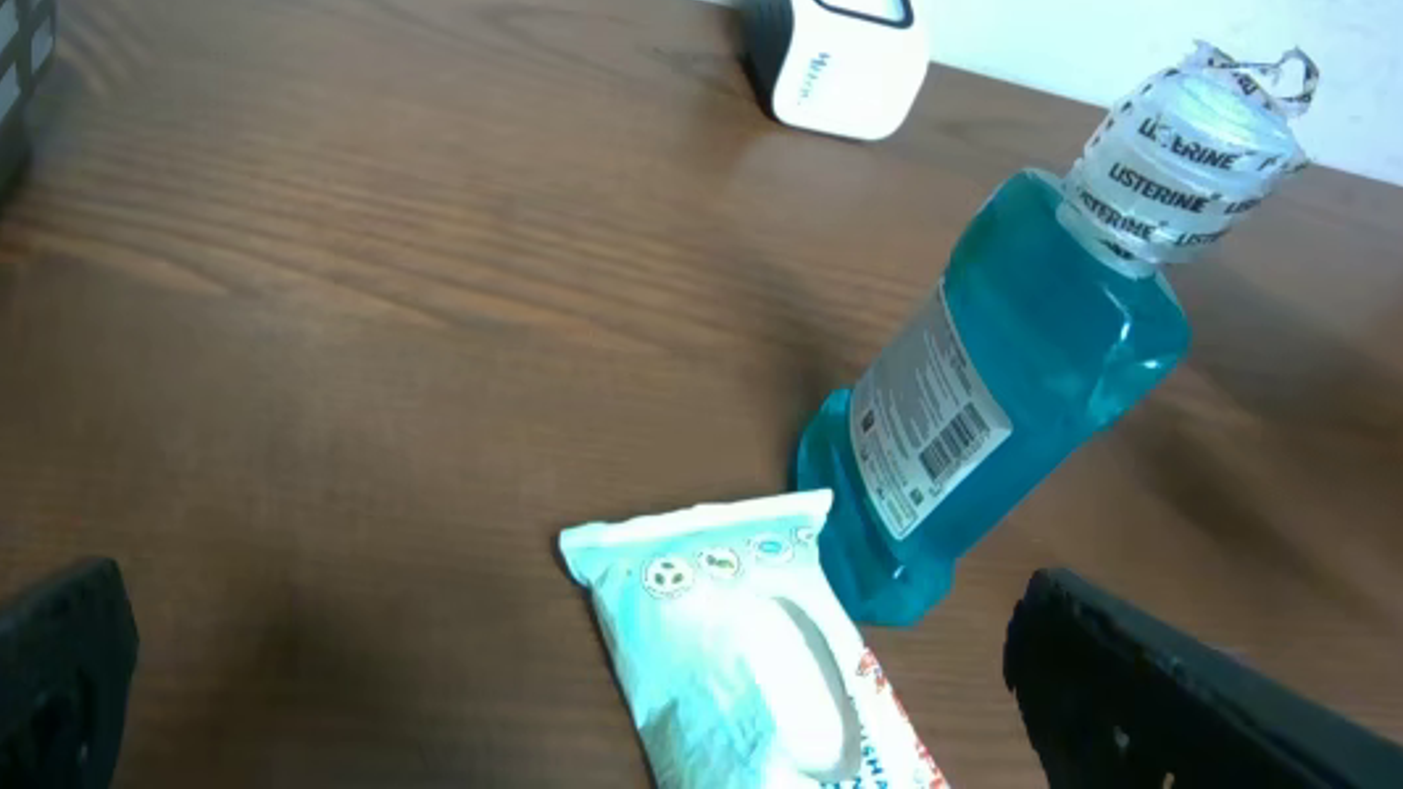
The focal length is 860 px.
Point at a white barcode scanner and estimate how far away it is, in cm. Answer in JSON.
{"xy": [835, 30], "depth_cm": 45.5}
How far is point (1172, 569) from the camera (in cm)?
33.0
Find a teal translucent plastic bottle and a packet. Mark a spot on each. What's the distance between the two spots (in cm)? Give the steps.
Teal translucent plastic bottle: at (1070, 330), depth ≈ 20.6 cm
Packet: at (764, 708), depth ≈ 20.4 cm
Offset in the image plane ≈ 11.7 cm
Depth offset = 20.6 − 20.4 = 0.2 cm
Straight-line distance = √(offset in the image plane² + depth offset²) = √(11.7² + 0.2²) = 11.7 cm
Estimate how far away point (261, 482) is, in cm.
24.2
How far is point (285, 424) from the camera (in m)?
0.26
